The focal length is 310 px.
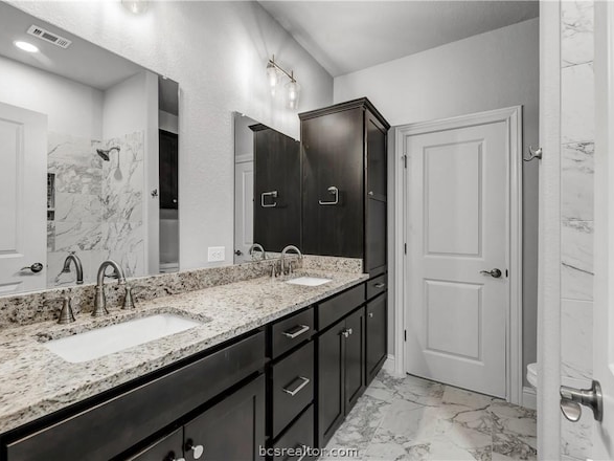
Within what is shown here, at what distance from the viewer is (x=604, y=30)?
48 centimetres

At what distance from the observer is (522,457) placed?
5.72 ft

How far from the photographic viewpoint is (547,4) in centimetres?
118

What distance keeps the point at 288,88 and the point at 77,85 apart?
154 cm

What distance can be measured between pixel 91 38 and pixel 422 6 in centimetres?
204

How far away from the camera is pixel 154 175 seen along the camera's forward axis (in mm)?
1514

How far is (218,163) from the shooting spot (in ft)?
6.10

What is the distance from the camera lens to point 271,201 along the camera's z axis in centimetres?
232

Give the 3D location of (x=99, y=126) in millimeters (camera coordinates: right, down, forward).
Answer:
(-866, -436, 1306)

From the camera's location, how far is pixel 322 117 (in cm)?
252

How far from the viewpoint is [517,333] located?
7.45ft

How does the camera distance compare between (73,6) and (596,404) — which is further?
(73,6)

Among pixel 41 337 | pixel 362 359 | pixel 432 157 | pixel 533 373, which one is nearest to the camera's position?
pixel 41 337

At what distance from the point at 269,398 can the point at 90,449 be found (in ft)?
2.23

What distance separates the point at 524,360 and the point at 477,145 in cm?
165

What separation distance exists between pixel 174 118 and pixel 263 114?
789 millimetres

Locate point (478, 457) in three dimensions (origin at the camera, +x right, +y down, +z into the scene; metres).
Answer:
(0.96, 1.27, 1.74)

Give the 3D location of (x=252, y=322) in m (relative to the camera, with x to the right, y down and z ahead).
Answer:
(-0.20, 0.33, 1.13)

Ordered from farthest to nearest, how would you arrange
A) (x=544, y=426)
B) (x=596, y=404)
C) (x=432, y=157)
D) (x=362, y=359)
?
(x=432, y=157)
(x=362, y=359)
(x=544, y=426)
(x=596, y=404)

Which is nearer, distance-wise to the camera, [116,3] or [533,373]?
[116,3]

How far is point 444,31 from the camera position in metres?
2.42

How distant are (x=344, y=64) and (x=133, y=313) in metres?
2.71

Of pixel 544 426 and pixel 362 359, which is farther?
pixel 362 359
